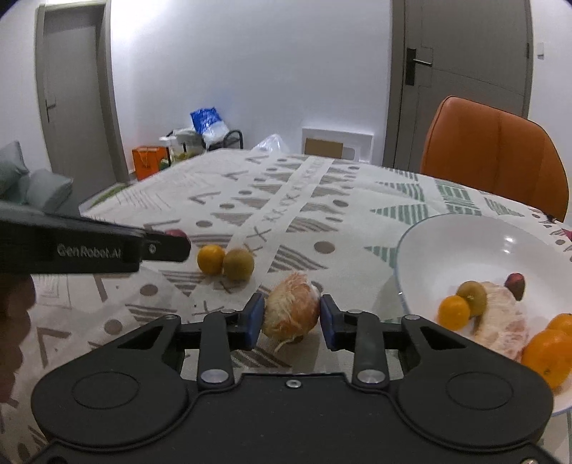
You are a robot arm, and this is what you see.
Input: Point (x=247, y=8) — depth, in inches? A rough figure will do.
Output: Maybe 50 in.
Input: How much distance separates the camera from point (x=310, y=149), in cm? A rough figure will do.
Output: I'd estimate 163 cm.
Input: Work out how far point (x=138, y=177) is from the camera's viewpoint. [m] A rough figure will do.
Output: About 2.28 m from the camera.
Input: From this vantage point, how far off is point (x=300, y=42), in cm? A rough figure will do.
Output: Depth: 132 cm.
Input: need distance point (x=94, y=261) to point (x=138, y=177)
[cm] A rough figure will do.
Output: It's about 270 cm.
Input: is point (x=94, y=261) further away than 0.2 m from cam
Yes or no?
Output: no
